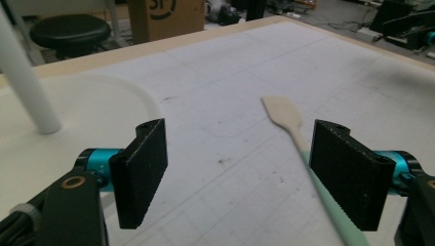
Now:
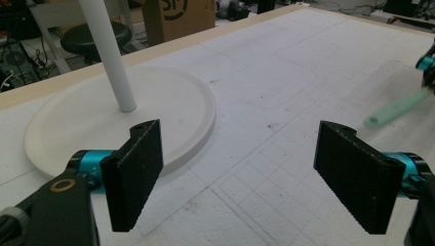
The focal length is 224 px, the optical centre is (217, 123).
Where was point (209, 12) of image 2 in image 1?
[198, 15]
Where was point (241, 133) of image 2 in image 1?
[184, 170]
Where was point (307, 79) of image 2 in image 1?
[276, 102]
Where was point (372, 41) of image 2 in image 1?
[352, 63]
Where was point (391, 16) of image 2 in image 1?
[376, 35]
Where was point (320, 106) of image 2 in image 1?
[285, 137]
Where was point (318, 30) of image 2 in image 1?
[298, 46]
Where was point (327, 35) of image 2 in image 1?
[306, 52]
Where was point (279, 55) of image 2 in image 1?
[250, 72]
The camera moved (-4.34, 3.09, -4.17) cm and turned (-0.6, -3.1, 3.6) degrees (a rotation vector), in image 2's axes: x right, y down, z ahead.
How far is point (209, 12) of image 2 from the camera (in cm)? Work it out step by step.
Same point in image 1: (198, 15)
Lens distortion: small
With the camera's turn undone = (198, 15) rotated by (0.6, 3.1, -3.6) degrees = (203, 14)
Shift in x = 203 − 209 = -6 px, too small to triangulate
Depth by eye ≈ 180.2 cm
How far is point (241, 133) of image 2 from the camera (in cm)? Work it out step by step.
Same point in image 1: (184, 170)
Lens distortion: small
With the camera's turn undone = (184, 170) rotated by (0.6, 3.1, -3.6) degrees = (199, 169)
Shift in x = 199 − 241 = -42 px
Pixels from centre = 199 − 217 = -18 px
Depth = (focal length × move right − pixels from centre × move ahead) / shift = (224 × (-4.34) − (-18) × (-4.17)) / (-42) = (-972.16 − 75.06) / (-42) = -1047.22 / (-42) = 24.9 cm
